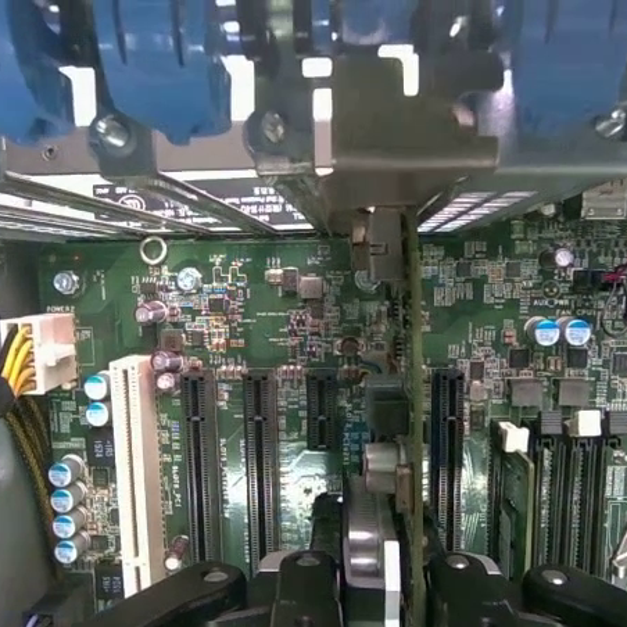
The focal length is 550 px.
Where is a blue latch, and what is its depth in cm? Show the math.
Position in the image: (157, 56)
Edges: (104, 72), (226, 72)
Span in pixels = 226 - 104 = 122 px
True span: about 1.2 cm
Distance from the camera = focal length * true span / span in pixels = 550 * 1.2 / 122 = 5.4 cm
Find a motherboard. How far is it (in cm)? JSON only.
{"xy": [254, 318], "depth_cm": 18.1}
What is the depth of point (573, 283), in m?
0.173
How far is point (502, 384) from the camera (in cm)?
17.9
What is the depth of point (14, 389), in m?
0.152
